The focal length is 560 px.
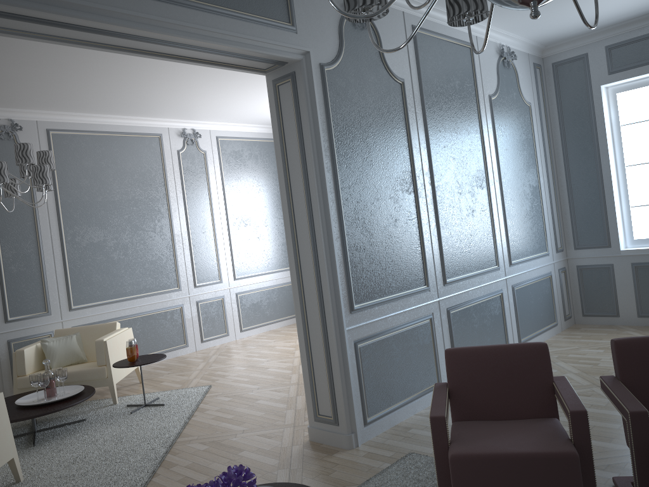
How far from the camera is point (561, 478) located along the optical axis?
6.41ft

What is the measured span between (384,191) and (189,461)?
1.98 meters

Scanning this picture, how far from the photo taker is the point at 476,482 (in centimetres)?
202

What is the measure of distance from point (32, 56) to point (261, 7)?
2.13m

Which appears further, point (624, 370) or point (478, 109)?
point (478, 109)

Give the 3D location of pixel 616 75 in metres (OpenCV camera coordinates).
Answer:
(2.67, -1.45, 5.14)

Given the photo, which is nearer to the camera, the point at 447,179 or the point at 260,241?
the point at 447,179

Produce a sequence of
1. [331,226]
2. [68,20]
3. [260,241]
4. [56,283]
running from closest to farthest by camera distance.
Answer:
[68,20] < [331,226] < [56,283] < [260,241]

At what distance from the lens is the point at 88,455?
3.52 m

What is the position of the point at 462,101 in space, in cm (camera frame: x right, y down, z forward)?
(107, -102, 435)

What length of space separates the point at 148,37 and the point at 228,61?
0.56 meters

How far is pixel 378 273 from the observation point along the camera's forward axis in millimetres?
3427

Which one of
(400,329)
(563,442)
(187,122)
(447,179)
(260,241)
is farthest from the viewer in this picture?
(260,241)

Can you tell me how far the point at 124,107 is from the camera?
5.80 metres

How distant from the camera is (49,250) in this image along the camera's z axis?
555 centimetres

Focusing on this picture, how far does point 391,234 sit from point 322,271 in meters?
0.62

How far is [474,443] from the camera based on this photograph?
2125 millimetres

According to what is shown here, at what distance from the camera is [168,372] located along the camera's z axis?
5.68m

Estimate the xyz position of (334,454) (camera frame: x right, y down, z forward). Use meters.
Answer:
(0.06, 1.22, 3.09)

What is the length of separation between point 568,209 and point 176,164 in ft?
14.3

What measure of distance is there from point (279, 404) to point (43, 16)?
9.73 feet

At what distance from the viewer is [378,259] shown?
344cm

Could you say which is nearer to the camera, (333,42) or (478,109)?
(333,42)
